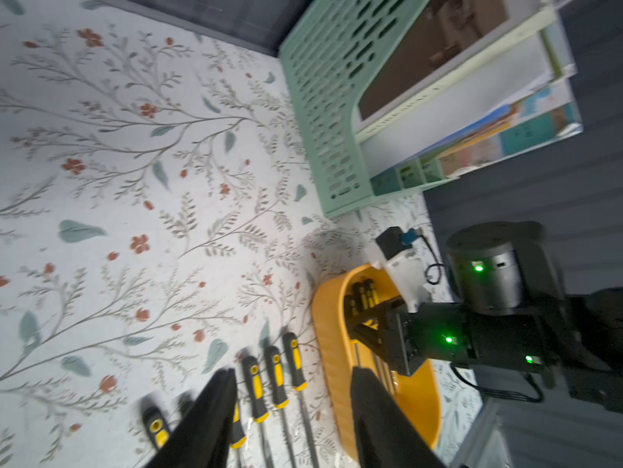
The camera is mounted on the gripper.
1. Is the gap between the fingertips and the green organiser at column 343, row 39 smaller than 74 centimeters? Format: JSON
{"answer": true}
